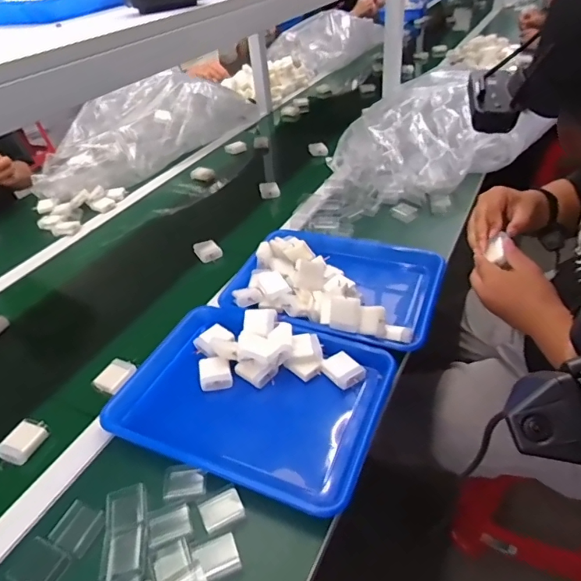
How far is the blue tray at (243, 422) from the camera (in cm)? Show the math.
Edge pixels: (109, 400), (351, 498)
Physical size ≈ 34.7 cm
Apparent size = sqrt((351 - 109)^2 + (498 - 400)^2) = 261 px
Focal length ≈ 470 px
Depth = focal length * physical size / apparent size = 470 * 34.7 / 261 = 62.5 cm
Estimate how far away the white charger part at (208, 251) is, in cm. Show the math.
Edge pixels: (195, 255), (221, 248)
Physical size ≈ 5.2 cm
Apparent size = sqrt((221 - 195)^2 + (255 - 248)^2) = 27 px
Depth = focal length * physical size / apparent size = 470 * 5.2 / 27 = 90.5 cm
